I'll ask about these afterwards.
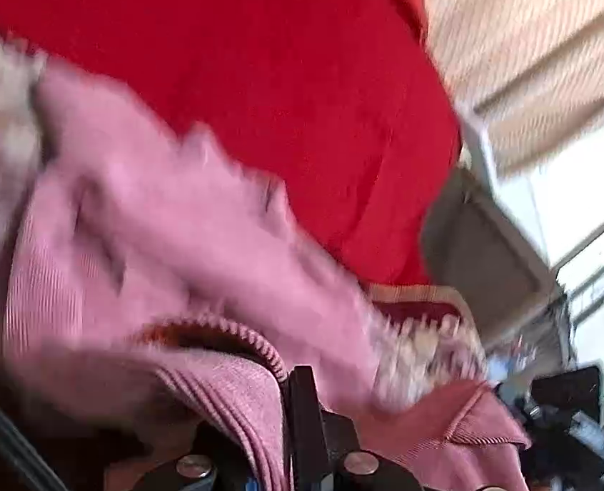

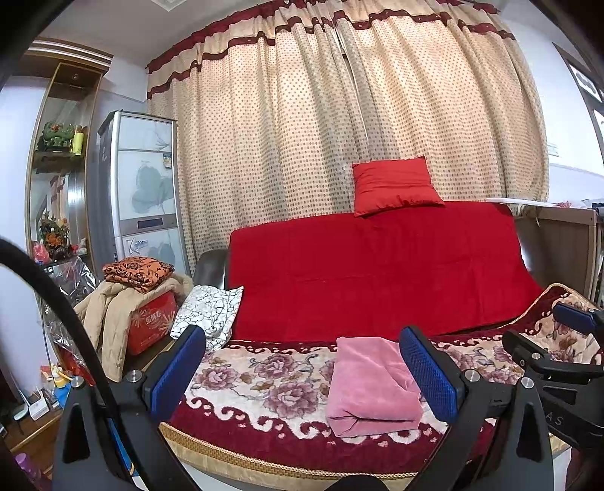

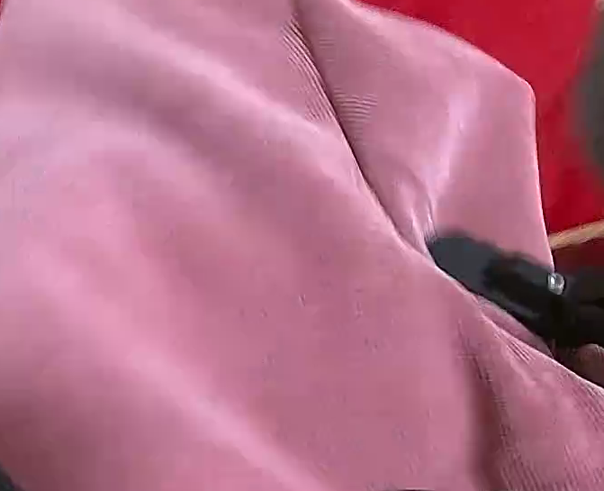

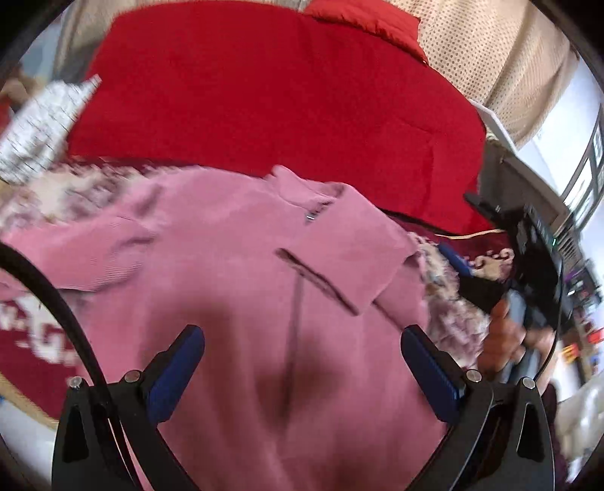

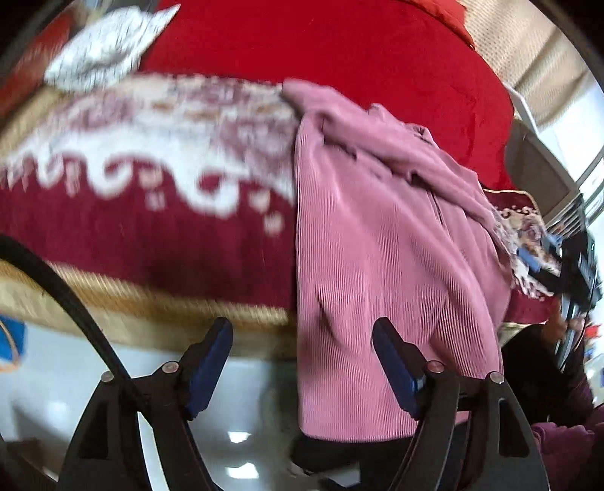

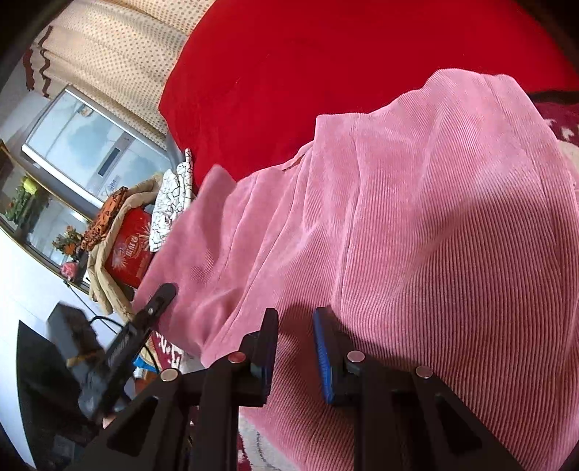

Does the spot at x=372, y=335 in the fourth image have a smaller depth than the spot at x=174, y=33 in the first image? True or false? True.
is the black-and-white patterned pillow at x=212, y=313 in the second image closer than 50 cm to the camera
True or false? False.
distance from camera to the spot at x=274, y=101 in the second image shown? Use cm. 110.9 cm.
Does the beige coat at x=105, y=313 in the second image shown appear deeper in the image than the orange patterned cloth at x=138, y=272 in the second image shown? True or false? False.
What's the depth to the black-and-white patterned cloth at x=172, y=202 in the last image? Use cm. 70.3 cm.
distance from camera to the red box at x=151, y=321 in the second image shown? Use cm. 73.2 cm.
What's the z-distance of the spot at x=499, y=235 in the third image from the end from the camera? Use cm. 53.3 cm.
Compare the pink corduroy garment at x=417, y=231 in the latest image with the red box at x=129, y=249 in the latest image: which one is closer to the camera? The pink corduroy garment.
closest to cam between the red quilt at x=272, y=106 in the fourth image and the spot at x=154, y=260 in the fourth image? The spot at x=154, y=260 in the fourth image.
